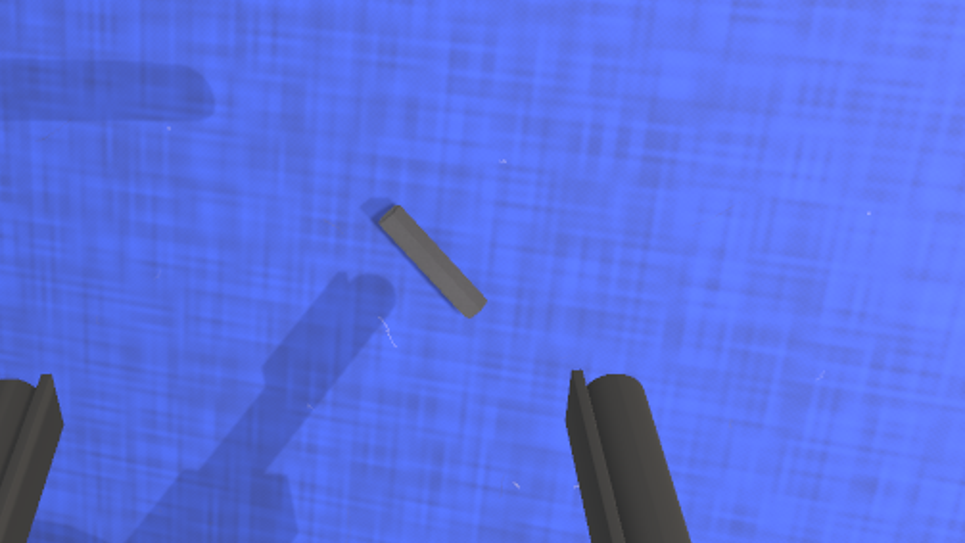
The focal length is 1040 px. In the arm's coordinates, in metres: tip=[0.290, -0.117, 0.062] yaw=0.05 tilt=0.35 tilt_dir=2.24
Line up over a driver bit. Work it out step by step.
Driver bit: at (432, 261)
Going straight down, the gripper lands at: (415, 196)
Error right in the image ≈ 0.004 m
Error up in the image ≈ -0.013 m
Image right, in the arm's axes = (cos(yaw), sin(yaw)) = (cos(0.05), sin(0.05)) = (0.999, 0.050)
Image up, in the arm's axes = (-sin(yaw), cos(yaw)) = (-0.050, 0.999)
Move = error right × image right + error up × image up = 0.004 × (0.999, 0.050) + (-0.013) × (-0.050, 0.999) = (0.005, -0.013) m
Goal = tip + move = (0.290, -0.117) + (0.005, -0.013) = (0.295, -0.130) m
Length of the move = √(0.005² + (-0.013)²) = 0.014 m
Already lined up (within 0.02 m)? 0.014 < 0.02, so yes
